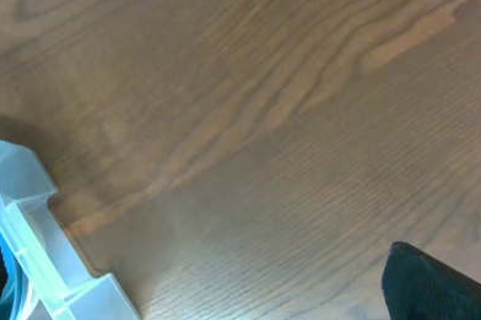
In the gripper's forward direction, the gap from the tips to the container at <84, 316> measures 15.3 cm.
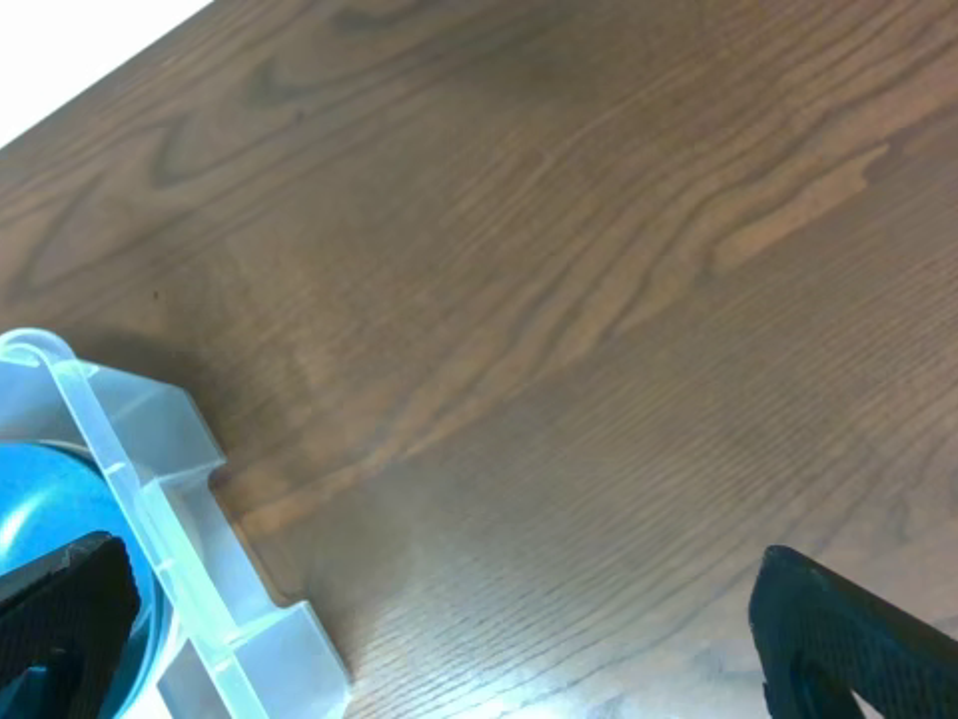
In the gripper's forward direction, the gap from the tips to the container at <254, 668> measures 14.8 cm.
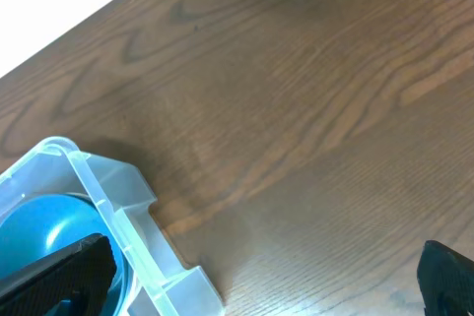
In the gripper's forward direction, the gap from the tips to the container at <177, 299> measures 15.4 cm.
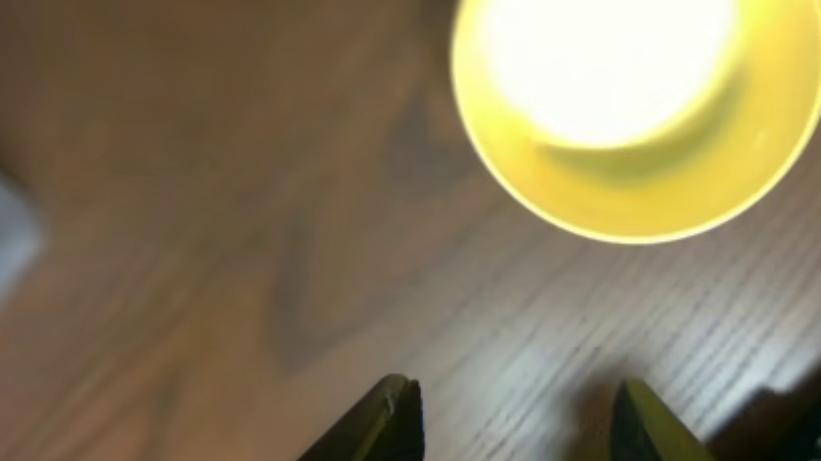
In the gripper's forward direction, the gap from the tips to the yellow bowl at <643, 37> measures 18.1 cm.
